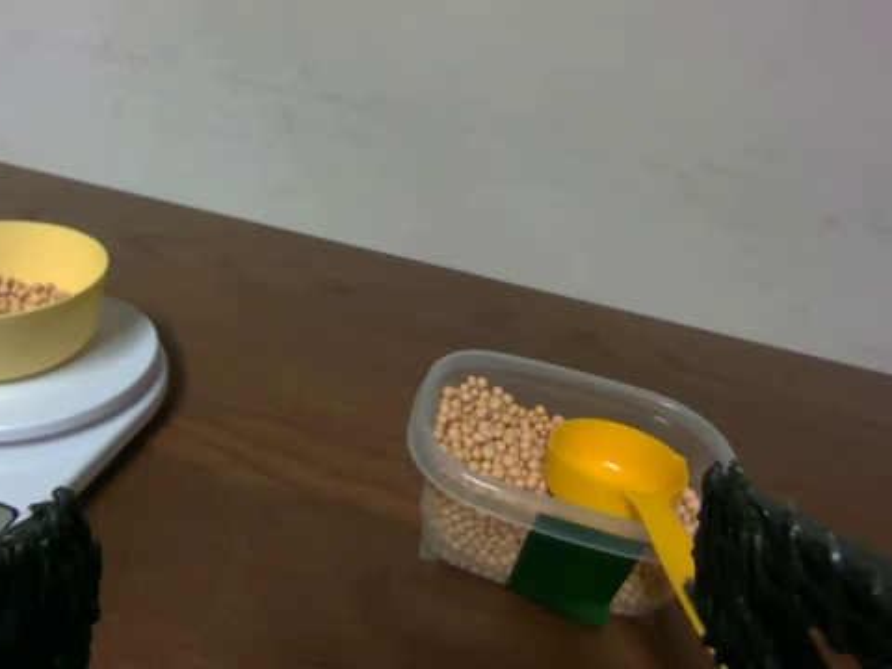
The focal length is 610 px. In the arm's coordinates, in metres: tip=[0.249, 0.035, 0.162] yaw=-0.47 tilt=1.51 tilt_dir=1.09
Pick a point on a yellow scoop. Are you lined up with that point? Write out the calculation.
Yellow scoop: pixel (619, 467)
Spot straight below the gripper: below the image
Gap right in the image: about 0.126 m
Gap up in the image: about 0.152 m
Image right, in the arm's axes = (cos(yaw), sin(yaw)) = (cos(-0.47), sin(-0.47)) = (0.892, -0.453)
Image up, in the arm's axes = (-sin(yaw), cos(yaw)) = (0.453, 0.892)
Move = gap right * image right + gap up * image up = 0.126 * (0.892, -0.453) + 0.152 * (0.453, 0.892) = (0.181, 0.079) m
New position = tip + move = (0.249, 0.035) + (0.181, 0.079) = (0.430, 0.114) m
Distance to move = sqrt(0.181^2 + 0.079^2) = 0.197 m
Lined up (within 0.02 m)? 0.197 >= 0.02, so no
